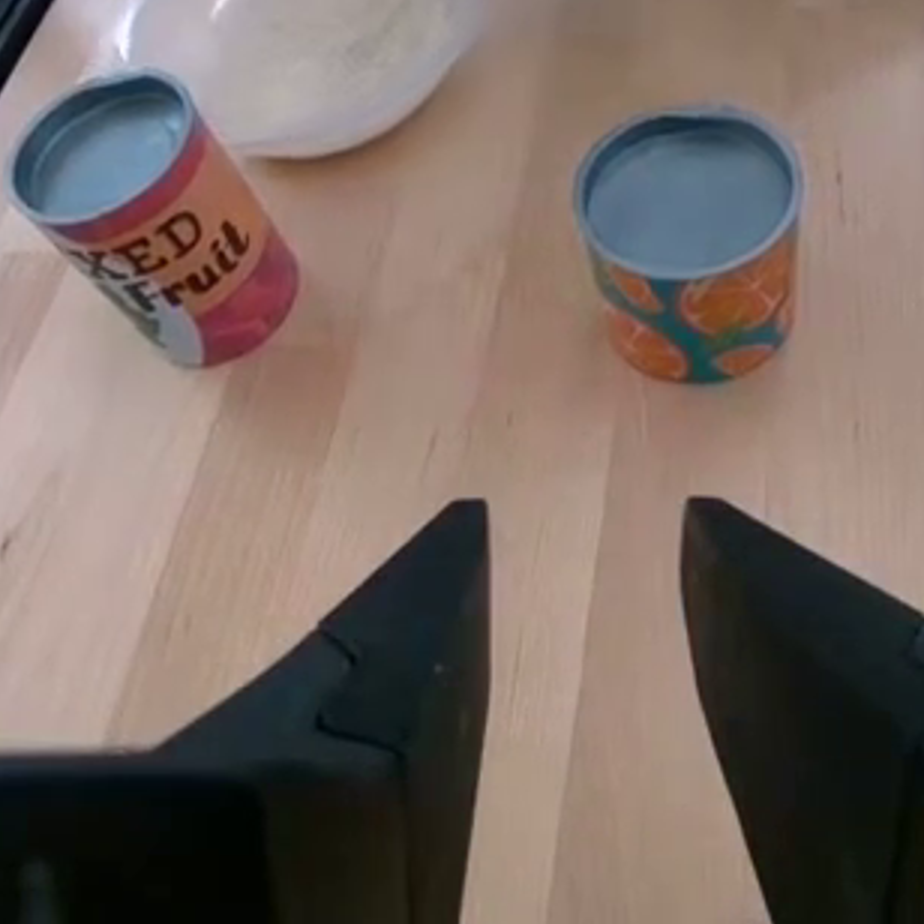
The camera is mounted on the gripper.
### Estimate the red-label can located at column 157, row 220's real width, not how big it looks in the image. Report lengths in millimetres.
I'd say 58 mm.

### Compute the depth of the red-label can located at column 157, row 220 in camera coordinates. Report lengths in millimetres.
About 297 mm from the camera.

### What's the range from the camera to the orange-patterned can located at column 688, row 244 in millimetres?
It's roughly 270 mm from the lens.

